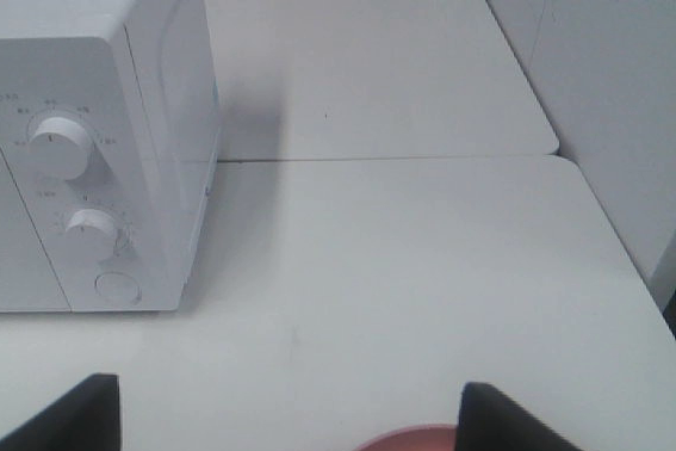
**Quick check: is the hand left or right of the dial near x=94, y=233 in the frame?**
Right.

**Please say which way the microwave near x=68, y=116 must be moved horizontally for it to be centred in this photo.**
Right.

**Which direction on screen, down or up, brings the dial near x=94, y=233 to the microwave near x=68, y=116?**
Up.

